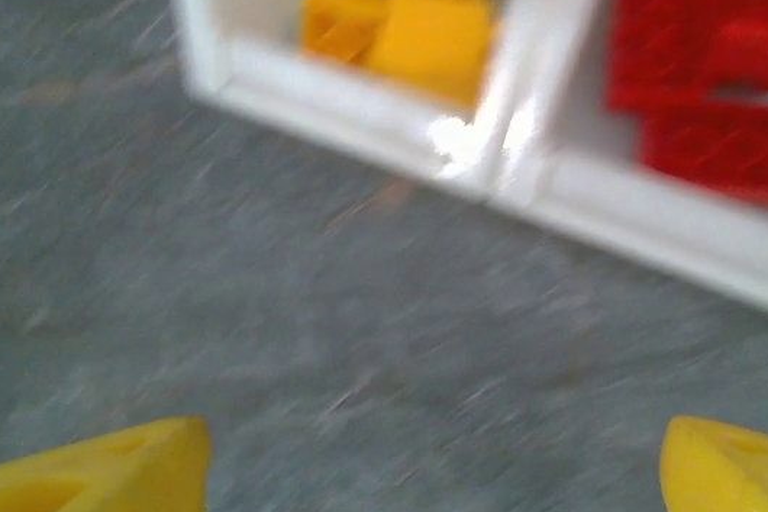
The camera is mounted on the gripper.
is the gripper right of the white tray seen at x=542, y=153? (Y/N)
N.

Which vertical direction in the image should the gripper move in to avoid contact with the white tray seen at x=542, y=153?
Down.

